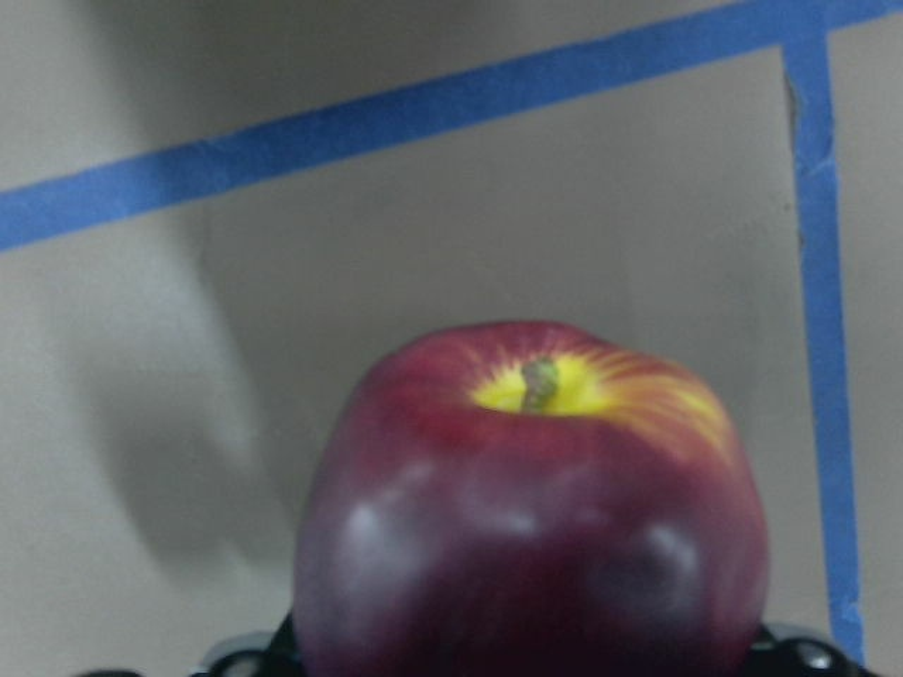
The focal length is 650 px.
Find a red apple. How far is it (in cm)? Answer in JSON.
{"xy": [534, 504], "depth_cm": 10.8}
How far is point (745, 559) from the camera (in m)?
0.140
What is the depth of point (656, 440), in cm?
12.4
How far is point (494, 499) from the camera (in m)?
0.108
